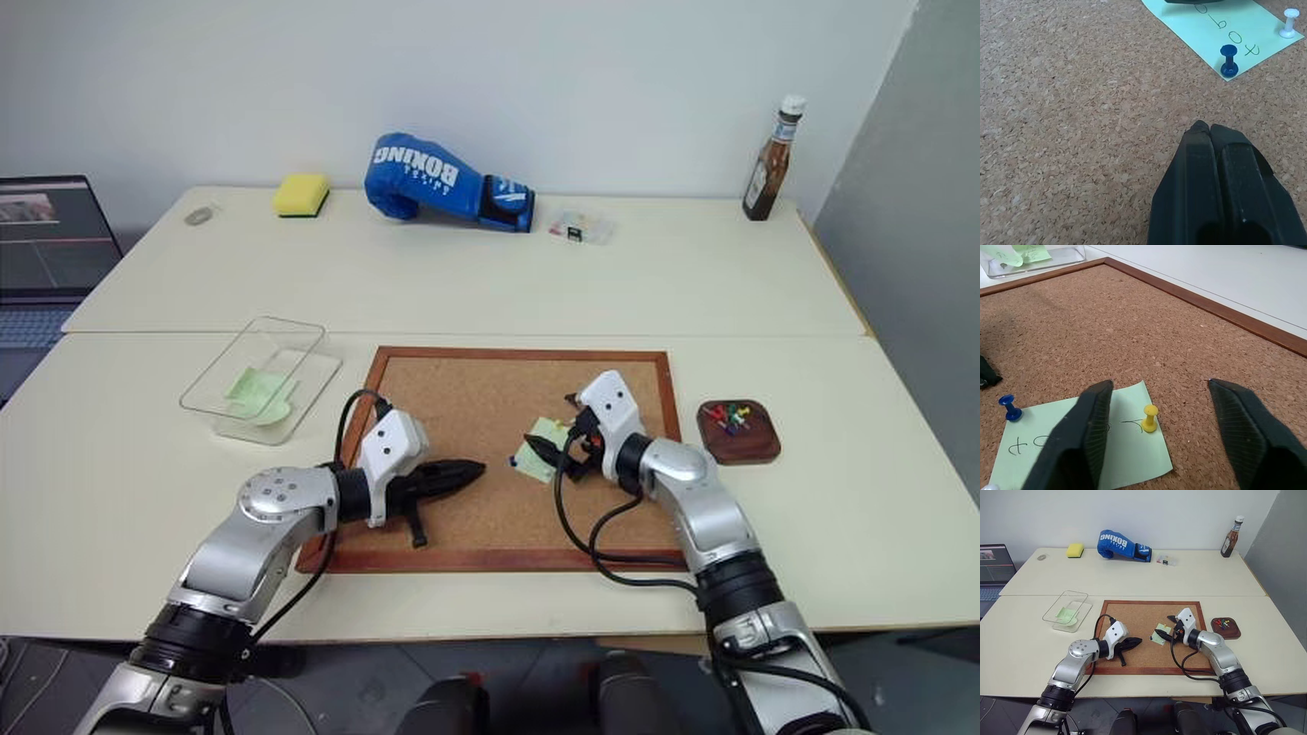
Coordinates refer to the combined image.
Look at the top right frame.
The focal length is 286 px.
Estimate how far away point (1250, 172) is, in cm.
6.6
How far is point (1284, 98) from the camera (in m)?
0.119
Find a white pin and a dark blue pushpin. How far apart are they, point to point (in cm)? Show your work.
White pin: at (1290, 22), depth: about 13.6 cm
Dark blue pushpin: at (1228, 61), depth: about 12.1 cm
Difference across the image: about 3.9 cm
Depth difference = 13.6 - 12.1 = 1.5 cm
Distance = sqrt(difference across the image^2 + depth difference^2) = sqrt(3.9^2 + 1.5^2) = 4.2 cm
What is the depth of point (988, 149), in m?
0.107
